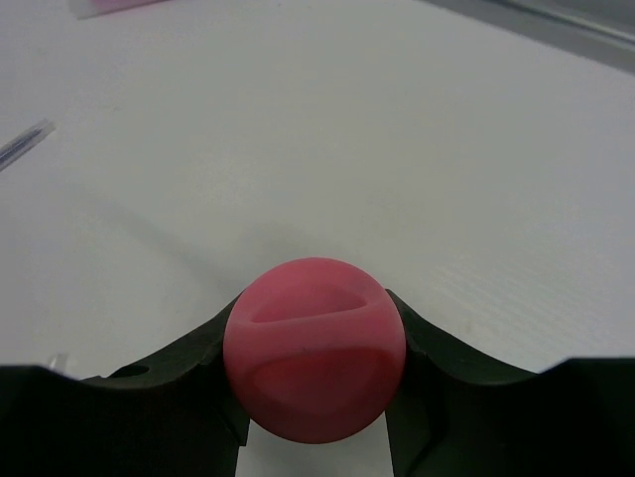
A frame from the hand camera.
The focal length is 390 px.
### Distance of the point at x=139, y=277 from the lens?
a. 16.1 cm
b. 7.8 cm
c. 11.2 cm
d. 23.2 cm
d

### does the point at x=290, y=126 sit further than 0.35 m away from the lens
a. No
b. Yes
a

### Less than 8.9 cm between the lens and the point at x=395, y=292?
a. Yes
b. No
b

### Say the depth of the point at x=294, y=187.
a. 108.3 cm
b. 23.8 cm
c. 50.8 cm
b

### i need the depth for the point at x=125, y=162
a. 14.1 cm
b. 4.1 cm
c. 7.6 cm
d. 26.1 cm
d

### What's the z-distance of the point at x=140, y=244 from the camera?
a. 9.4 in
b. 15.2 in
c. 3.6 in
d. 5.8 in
a

